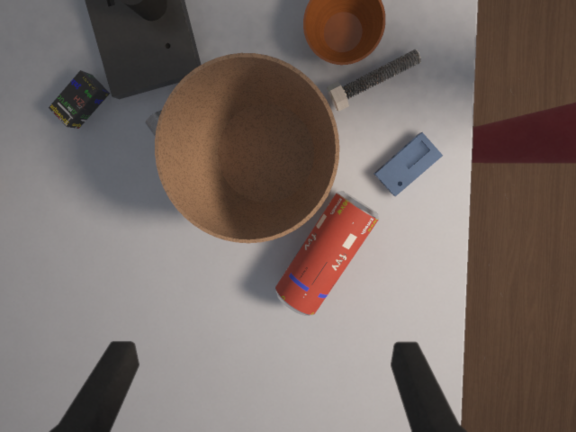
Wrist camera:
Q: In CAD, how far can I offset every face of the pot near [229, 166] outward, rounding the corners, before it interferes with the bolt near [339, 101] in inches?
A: 0.9
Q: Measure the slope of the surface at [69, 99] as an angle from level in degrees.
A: 0
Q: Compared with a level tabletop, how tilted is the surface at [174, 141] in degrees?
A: 86
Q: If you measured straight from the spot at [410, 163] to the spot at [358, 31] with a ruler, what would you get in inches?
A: 5.9
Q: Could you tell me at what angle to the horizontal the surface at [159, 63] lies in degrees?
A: 0
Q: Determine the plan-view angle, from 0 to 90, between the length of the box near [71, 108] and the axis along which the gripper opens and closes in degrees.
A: 44
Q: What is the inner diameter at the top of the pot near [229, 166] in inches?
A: 6.0
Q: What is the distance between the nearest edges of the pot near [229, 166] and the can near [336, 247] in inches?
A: 0.8
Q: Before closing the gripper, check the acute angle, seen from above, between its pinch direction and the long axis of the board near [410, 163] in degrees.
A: 43
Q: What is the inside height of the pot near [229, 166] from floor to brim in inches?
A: 4.4
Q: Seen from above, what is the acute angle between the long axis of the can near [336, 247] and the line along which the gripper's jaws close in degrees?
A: 58
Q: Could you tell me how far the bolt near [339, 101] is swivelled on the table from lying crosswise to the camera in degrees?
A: 26
